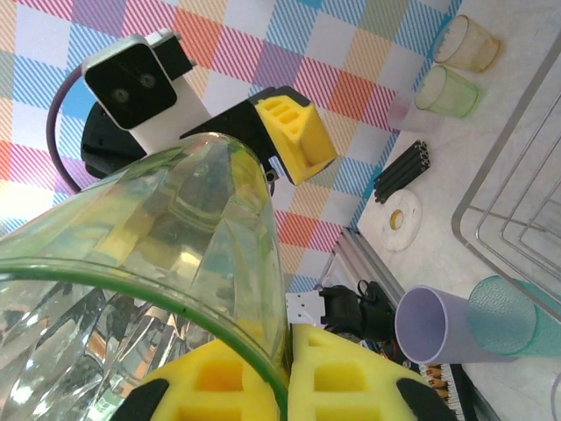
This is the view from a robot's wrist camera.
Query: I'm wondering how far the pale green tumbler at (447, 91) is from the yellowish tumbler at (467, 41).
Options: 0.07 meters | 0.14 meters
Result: 0.07 meters
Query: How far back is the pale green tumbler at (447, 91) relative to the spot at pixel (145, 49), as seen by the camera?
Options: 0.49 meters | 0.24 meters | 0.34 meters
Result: 0.34 meters
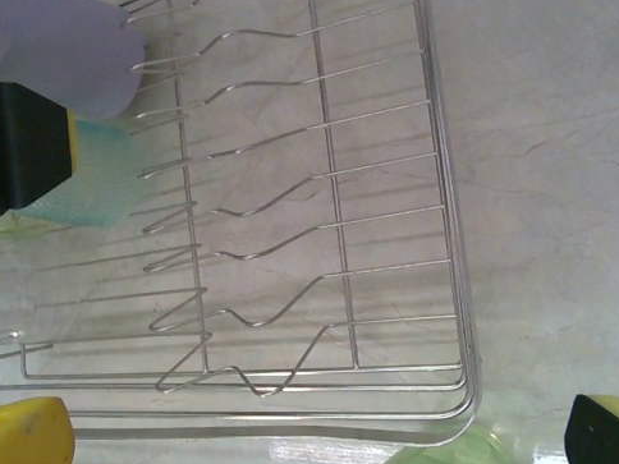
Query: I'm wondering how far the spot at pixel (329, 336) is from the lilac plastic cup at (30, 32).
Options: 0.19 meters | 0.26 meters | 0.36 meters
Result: 0.26 meters
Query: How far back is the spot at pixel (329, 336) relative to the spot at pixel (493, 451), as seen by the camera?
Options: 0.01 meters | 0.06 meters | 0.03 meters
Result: 0.06 meters
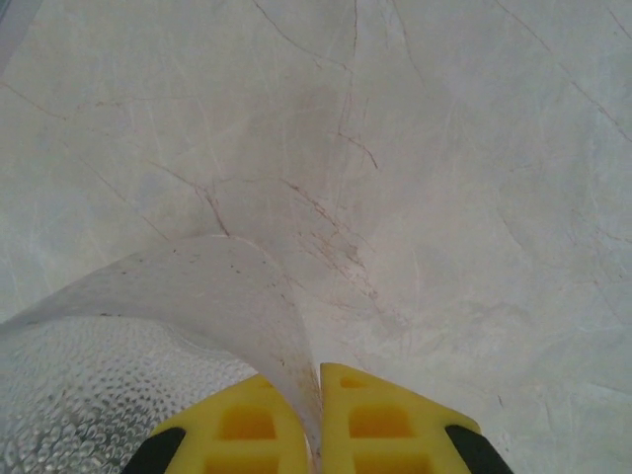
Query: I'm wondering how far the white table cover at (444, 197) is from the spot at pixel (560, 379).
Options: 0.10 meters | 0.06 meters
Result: 0.10 meters
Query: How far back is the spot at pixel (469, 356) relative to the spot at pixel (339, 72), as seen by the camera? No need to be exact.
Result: 0.03 meters
